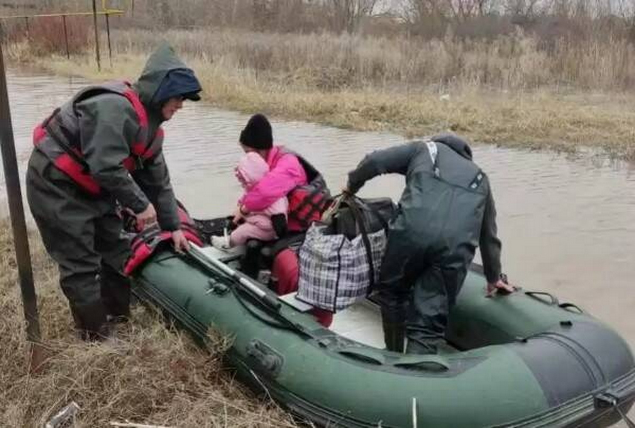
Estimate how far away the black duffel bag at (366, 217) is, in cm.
345.3
